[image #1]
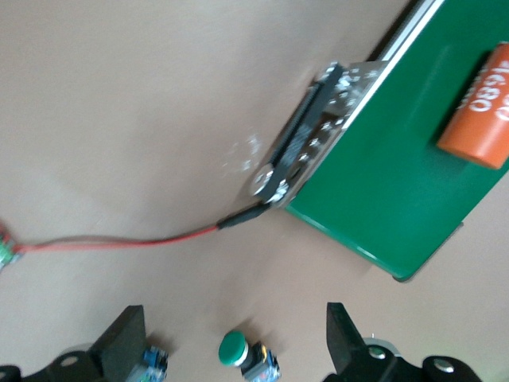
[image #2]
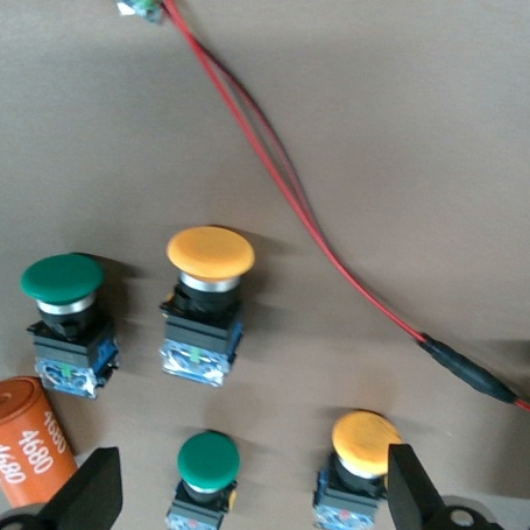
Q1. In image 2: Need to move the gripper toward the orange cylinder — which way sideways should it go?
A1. left

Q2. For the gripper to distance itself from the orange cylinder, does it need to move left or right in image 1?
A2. left

